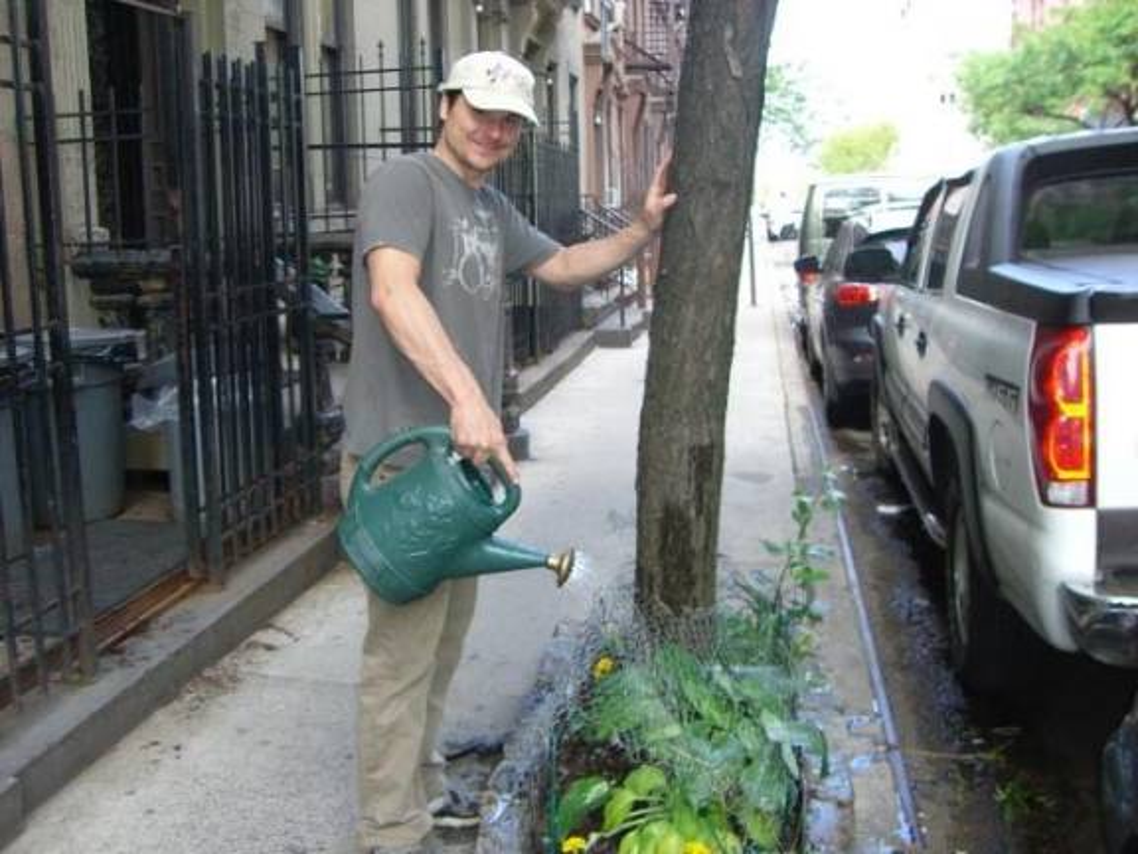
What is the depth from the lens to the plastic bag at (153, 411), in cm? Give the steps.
Edge pixels: (130, 408), (179, 408)
True span parallel to the image plane ≈ 21.7 cm
Apparent span = 179 − 130 = 49 px
Focal length ≈ 1380 px
Distance = focal length × true span ÷ apparent span = 1380 × 21.7 ÷ 49 = 611.1 cm
